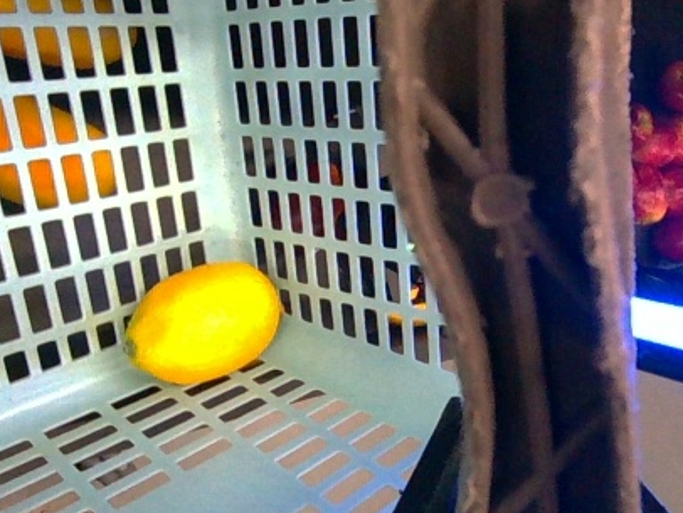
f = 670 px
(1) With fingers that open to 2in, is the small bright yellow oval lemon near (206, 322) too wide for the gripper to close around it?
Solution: Yes
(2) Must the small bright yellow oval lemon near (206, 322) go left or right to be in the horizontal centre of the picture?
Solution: Right
